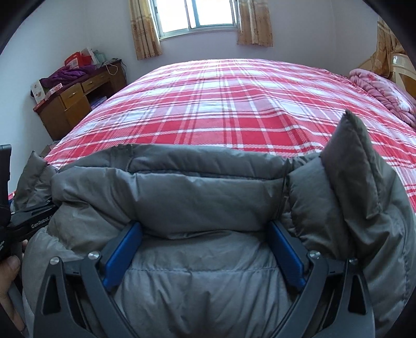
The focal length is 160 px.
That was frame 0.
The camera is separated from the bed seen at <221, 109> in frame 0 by 272mm.
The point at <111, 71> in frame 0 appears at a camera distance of 1413mm.
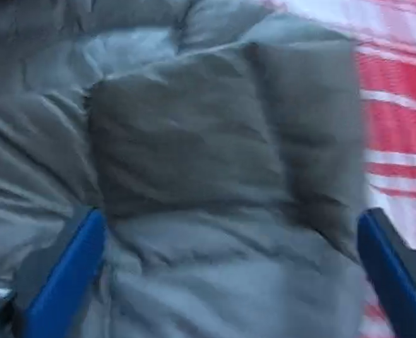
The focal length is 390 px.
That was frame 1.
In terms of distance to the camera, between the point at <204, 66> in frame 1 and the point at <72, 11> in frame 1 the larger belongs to the point at <72, 11> in frame 1.
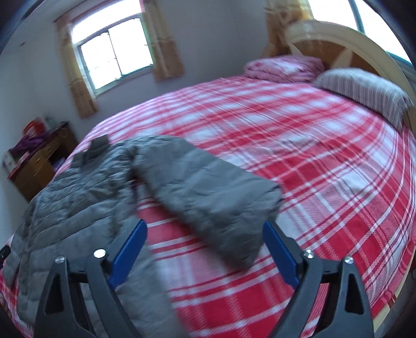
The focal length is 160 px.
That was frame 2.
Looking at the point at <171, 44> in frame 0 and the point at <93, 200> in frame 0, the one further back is the point at <171, 44> in frame 0.
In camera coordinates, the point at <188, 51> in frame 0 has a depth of 1474mm.
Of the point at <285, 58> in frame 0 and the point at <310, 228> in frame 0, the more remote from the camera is the point at <285, 58> in frame 0.
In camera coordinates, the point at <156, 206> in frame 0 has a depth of 114mm.
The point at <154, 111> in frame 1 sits 137mm from the camera.
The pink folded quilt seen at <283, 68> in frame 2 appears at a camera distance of 756mm.
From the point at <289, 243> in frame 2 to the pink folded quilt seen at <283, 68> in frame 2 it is 1116mm.
